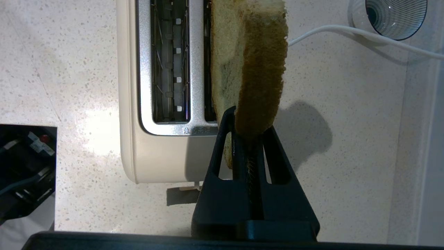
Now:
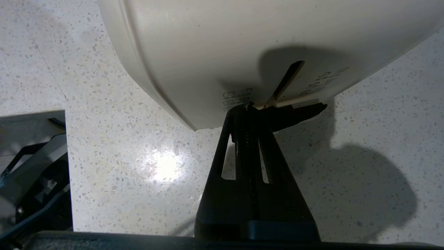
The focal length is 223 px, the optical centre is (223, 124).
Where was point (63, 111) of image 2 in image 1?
[55, 127]
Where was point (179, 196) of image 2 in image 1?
[135, 196]
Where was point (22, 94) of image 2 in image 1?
[22, 109]
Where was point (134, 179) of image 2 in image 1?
[104, 182]
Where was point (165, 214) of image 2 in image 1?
[123, 207]
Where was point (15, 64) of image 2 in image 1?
[18, 85]
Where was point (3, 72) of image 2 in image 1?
[7, 90]
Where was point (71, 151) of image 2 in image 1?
[59, 158]
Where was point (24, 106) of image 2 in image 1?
[23, 119]
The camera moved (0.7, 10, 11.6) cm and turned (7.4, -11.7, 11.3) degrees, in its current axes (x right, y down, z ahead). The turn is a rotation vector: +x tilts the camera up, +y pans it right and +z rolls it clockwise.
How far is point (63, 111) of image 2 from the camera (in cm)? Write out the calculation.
Match in image 1: (55, 127)
Lens distortion: small
Corrected for the turn = (55, 127) rotated by (-7.4, 11.7, -11.3) degrees = (121, 179)
Disparity in y = 179 - 111 = 68 px
Pixels from centre = 179 - 124 = 55 px
Depth = (focal length * move down - pixels from centre * move ahead) / disparity = (223 * 10 - 55 * 11.6) / 68 = (2230 - 638) / 68 = 1592 / 68 = 23.4 cm
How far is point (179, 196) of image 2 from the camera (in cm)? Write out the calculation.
Match in image 1: (135, 196)
Lens distortion: small
Corrected for the turn = (135, 196) rotated by (-7.4, 11.7, -11.3) degrees = (199, 236)
Disparity in y = 236 - 196 = 40 px
Pixels from centre = 236 - 124 = 112 px
Depth = (focal length * move down - pixels from centre * move ahead) / disparity = (223 * 10 - 112 * 11.6) / 40 = (2230 - 1299.2) / 40 = 930.8 / 40 = 23.3 cm
